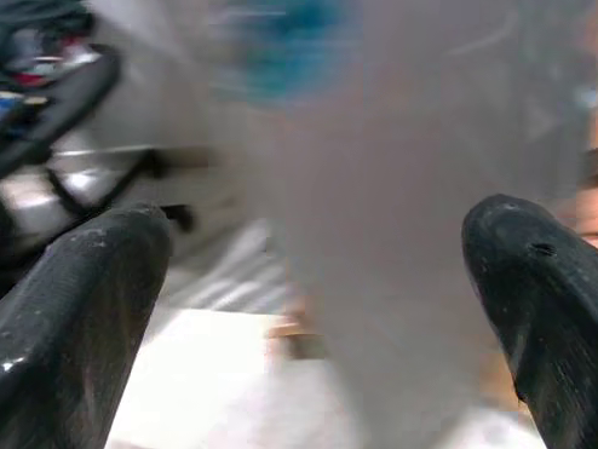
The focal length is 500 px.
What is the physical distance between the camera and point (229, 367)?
0.958m

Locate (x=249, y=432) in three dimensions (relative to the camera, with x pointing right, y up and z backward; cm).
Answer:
(-8.5, -36.0, -86.8)

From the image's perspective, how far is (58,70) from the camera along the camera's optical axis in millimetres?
957

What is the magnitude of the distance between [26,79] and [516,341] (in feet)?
3.495

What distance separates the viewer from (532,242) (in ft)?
0.264

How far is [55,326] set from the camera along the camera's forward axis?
0.061 meters

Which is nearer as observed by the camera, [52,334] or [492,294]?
[52,334]

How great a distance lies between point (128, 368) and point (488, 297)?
64mm

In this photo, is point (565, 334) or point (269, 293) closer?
point (565, 334)

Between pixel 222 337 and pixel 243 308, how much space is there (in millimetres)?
76

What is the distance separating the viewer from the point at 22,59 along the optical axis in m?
0.918

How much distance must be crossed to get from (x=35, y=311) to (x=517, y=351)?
0.071m

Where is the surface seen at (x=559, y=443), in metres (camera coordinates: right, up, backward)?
(0.039, -0.033, -0.076)

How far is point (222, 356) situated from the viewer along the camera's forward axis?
38.64 inches

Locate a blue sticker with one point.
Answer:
[293,22]

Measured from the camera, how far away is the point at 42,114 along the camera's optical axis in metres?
0.918

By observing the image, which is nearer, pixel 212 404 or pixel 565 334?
pixel 565 334

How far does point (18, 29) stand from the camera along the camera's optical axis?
0.926 meters
